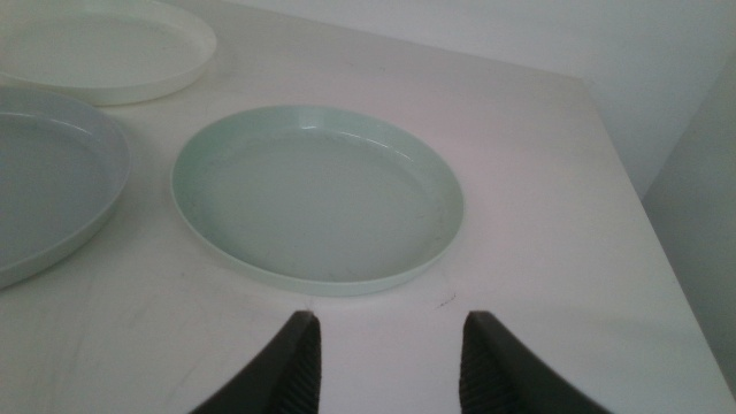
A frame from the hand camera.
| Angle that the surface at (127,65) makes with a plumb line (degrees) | 89 |
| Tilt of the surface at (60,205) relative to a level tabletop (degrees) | 1 |
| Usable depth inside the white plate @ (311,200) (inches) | 0.6 |
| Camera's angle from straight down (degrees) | 51 |
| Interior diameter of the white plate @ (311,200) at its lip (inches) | 7.1 |
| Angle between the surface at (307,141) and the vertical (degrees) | 87 |
